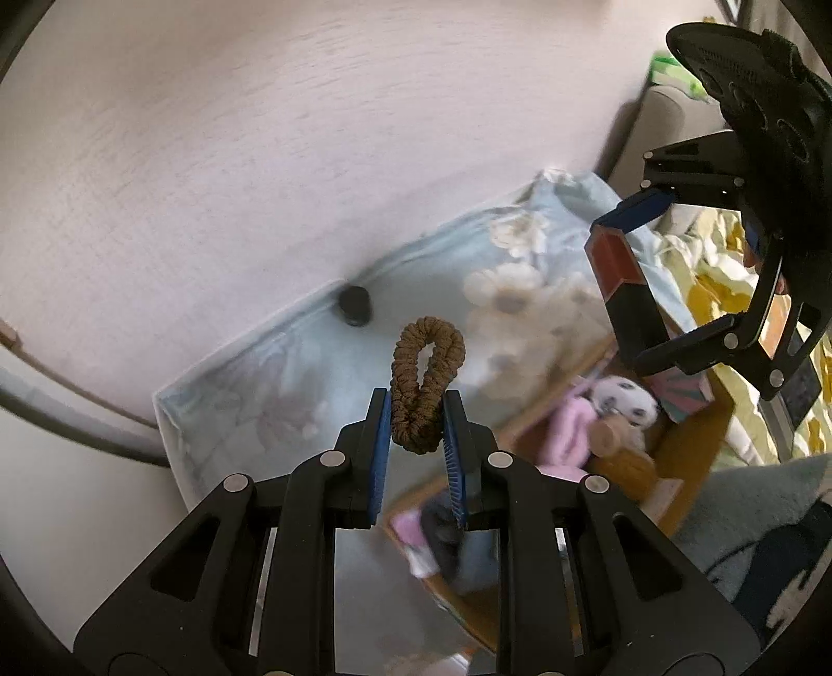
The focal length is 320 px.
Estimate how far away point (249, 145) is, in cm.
17.3
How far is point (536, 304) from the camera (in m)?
0.377
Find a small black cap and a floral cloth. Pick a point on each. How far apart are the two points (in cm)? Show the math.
Small black cap: pixel (355, 306), depth ≈ 34.2 cm
Floral cloth: pixel (291, 375), depth ≈ 32.7 cm
Difference across the image ≈ 10.2 cm
Depth difference = 34.2 − 32.7 = 1.5 cm
Distance = √(difference across the image² + depth difference²) = √(10.2² + 1.5²) = 10.3 cm
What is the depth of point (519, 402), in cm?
32.5
